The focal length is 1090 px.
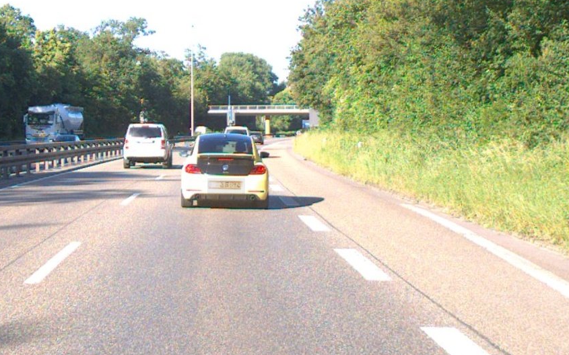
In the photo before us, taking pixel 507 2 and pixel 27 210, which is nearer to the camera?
pixel 27 210

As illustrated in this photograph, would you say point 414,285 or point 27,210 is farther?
point 27,210

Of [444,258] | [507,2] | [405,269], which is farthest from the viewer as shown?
[507,2]

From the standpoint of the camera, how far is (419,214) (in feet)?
67.9

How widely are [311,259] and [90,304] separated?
4218 mm

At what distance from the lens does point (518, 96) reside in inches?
1286

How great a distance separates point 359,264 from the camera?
12.8 meters

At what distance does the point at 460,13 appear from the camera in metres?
40.1

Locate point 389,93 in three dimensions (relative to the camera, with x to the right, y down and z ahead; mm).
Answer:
(4935, -3813, 51555)

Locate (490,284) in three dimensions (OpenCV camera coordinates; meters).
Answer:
(2.13, 1.05, 11.48)

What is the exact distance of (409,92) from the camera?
153ft

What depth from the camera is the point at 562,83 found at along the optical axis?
28499 millimetres

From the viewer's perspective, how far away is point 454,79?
38.9 meters

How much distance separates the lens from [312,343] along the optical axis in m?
7.99

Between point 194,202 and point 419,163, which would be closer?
point 194,202

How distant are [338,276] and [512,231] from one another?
22.0ft

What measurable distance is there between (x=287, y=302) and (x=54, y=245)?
522 centimetres

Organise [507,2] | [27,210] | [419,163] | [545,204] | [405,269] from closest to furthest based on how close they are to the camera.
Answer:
[405,269]
[545,204]
[27,210]
[419,163]
[507,2]

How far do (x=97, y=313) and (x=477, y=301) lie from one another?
3623 millimetres

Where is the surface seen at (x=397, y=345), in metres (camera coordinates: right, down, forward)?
(0.82, 1.17, 8.06)

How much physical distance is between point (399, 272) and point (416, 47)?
32195 mm

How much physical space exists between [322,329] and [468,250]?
633 centimetres

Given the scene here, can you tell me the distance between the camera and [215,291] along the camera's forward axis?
34.3 feet
